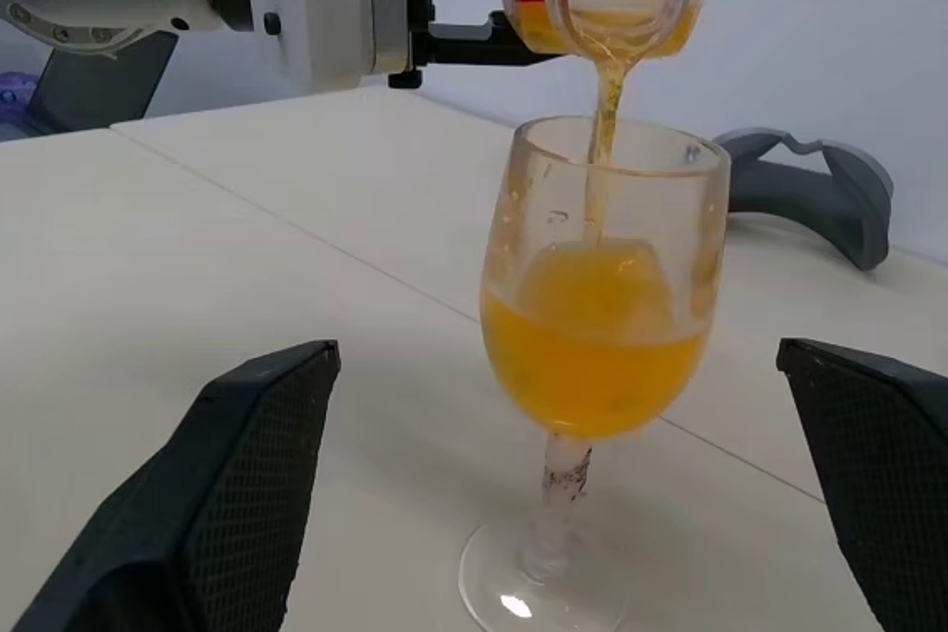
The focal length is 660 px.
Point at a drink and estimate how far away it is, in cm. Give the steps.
Position in the image: (592, 351)
Opposite edges: (507, 387), (670, 291)
Span in the image = √((670 - 507)² + (387 - 291)²) = 189 px
Real span ≈ 5.5 cm
Depth = focal length × real span / span in the image = 660 × 5.5 / 189 = 19.2 cm
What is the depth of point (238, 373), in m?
0.079
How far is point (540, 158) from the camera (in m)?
0.168
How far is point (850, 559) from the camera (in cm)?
8.4
